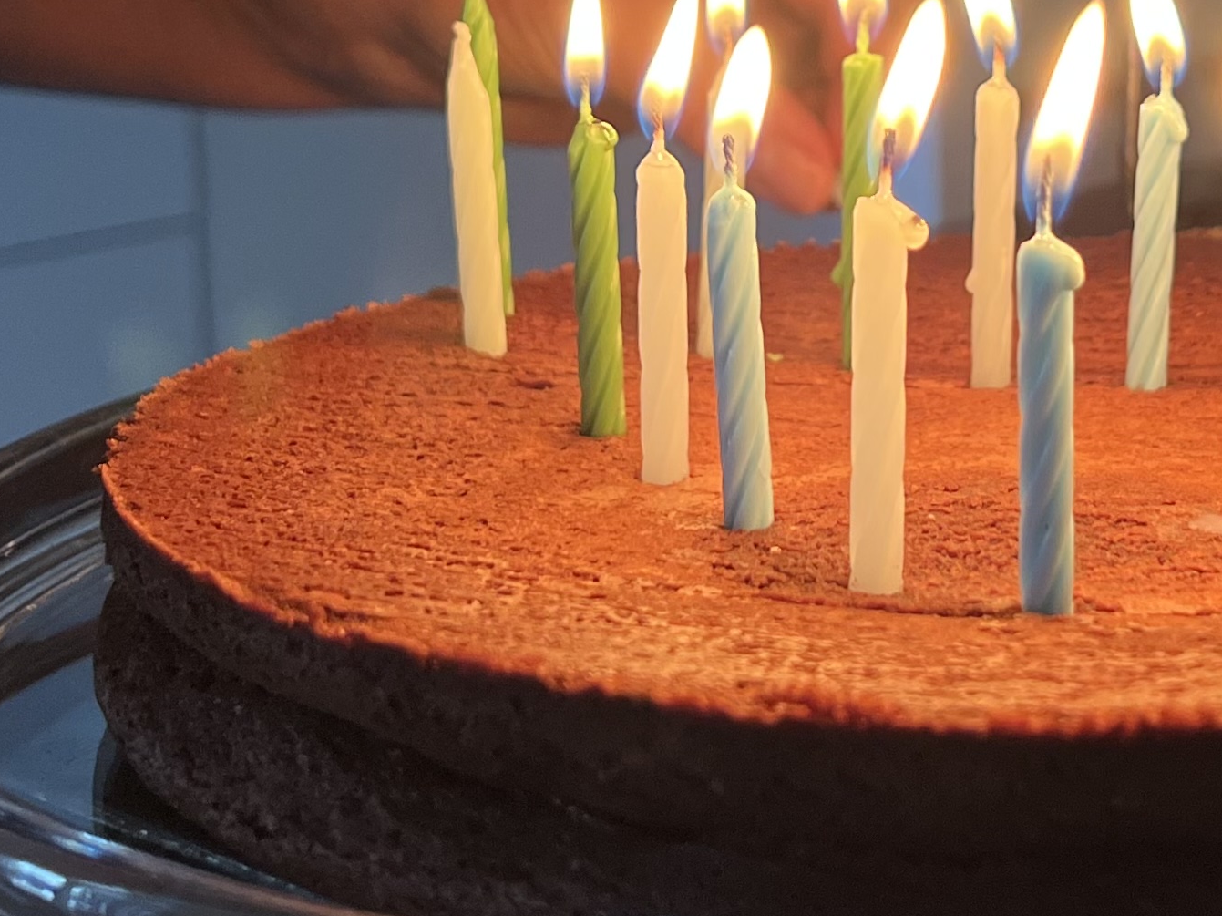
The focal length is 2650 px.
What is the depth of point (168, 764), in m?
0.376
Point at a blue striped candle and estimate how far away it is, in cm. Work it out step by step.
Position in the image: (1052, 309)
Endpoints: (1038, 609), (1088, 2)
Span in the image = √((1088 − 1038)² + (609 − 2)²) = 609 px
Actual span ≈ 7.8 cm
Depth = focal length × actual span / span in the image = 2650 × 7.8 / 609 = 33.9 cm
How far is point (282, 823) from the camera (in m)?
0.357
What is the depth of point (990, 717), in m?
0.304
